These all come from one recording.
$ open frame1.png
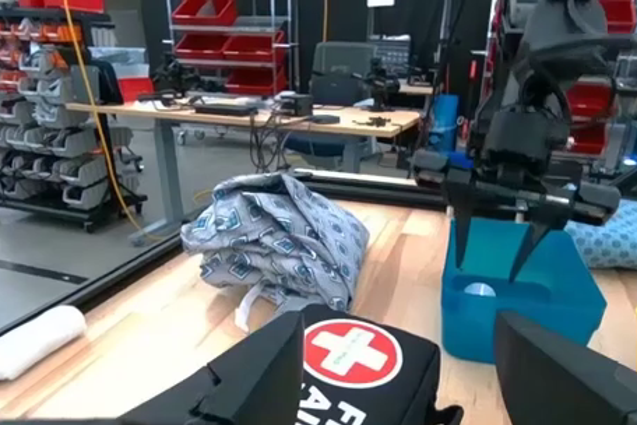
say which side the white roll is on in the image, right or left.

left

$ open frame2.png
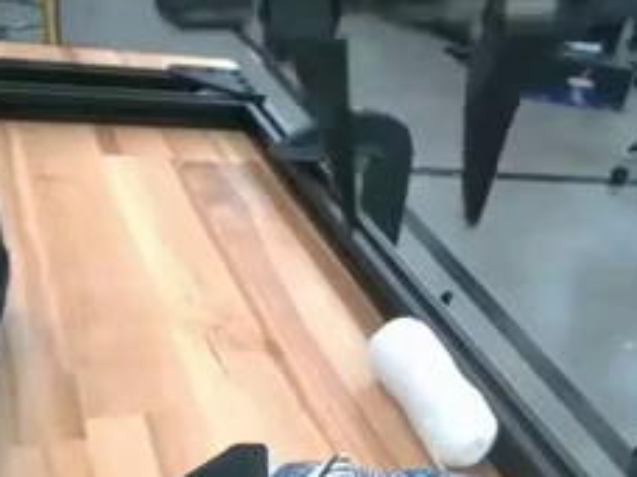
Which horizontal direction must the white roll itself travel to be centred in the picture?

left

